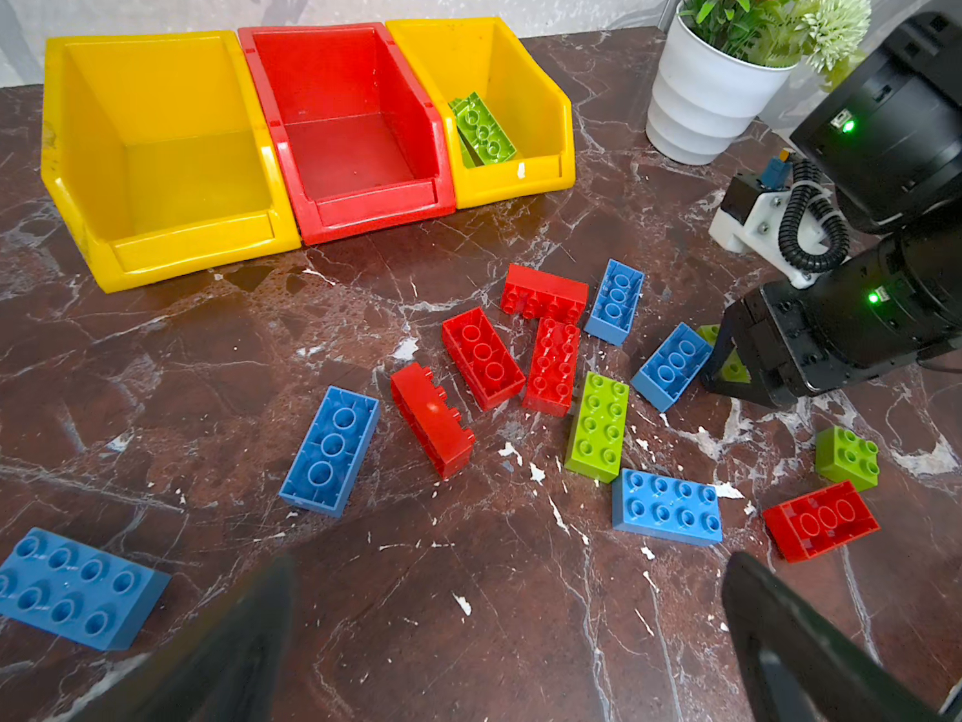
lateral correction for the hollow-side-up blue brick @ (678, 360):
Right
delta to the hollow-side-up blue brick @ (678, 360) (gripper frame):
Right 13.1 centimeters / down 7.8 centimeters / forward 22.1 centimeters
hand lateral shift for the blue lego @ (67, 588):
Left 20.4 centimeters
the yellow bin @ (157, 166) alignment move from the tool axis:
Left 28.9 centimeters / up 4.0 centimeters
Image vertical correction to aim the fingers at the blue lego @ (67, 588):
Down
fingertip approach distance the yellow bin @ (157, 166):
31.8 centimeters
